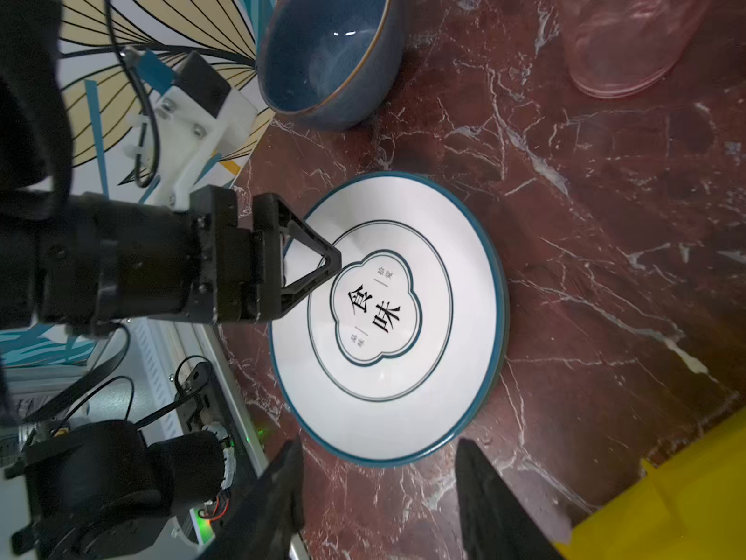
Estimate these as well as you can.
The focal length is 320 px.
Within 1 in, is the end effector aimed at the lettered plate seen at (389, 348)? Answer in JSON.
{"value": false}

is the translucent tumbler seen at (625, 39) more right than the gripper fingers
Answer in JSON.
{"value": true}

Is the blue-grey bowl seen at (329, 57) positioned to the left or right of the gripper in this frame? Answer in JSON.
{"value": "left"}

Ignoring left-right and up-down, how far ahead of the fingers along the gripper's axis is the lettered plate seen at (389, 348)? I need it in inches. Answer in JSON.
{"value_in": 5.1}

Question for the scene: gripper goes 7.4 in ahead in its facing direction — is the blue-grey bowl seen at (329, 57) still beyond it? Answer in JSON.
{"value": true}

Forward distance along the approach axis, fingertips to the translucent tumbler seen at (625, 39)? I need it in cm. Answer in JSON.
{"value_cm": 12.8}

